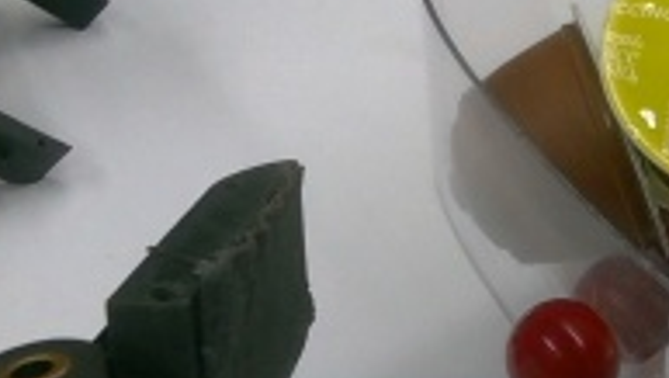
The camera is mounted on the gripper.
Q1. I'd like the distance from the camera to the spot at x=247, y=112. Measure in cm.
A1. 33.4cm.

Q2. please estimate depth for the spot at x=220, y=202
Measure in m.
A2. The spot at x=220, y=202 sits about 0.090m away.

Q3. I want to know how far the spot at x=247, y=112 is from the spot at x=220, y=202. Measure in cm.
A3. Close to 24.7cm.

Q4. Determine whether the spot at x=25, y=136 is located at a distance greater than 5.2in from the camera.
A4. Yes.

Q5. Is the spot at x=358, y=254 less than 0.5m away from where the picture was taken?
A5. Yes.

